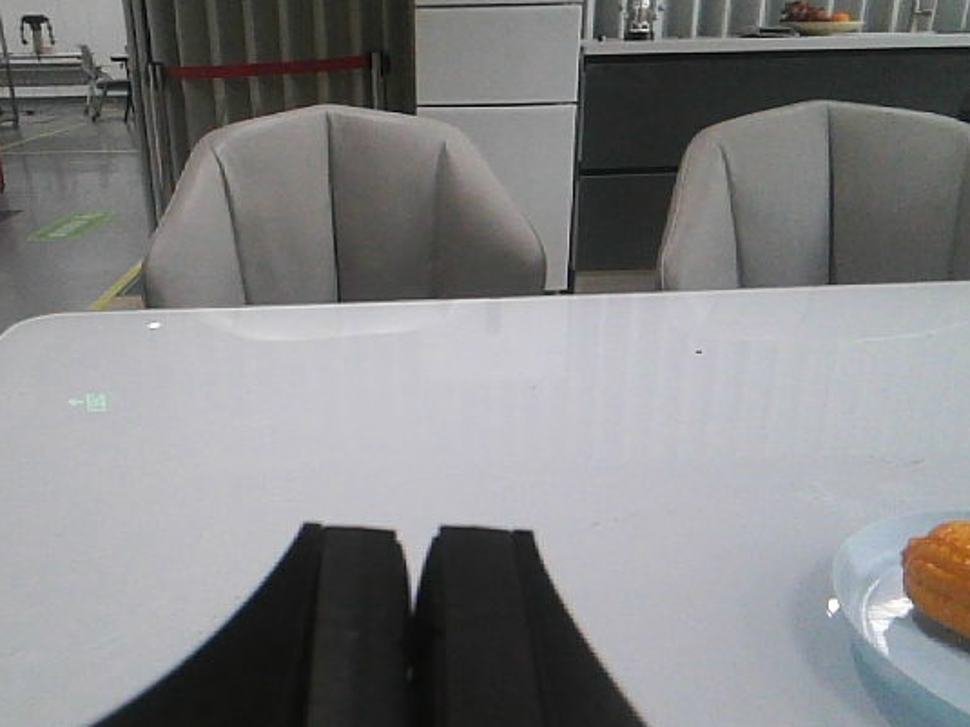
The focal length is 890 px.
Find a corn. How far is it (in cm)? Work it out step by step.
Location: (950, 564)
Endpoints: (949, 523), (949, 628)
Span in pixels = 628 − 523 = 105 px
Actual span ≈ 4.8 cm
Distance from the camera = focal length × actual span / span in pixels = 890 × 4.8 / 105 = 40.7 cm
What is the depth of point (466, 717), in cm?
7.8
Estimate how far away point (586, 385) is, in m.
0.681
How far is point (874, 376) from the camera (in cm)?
68.4
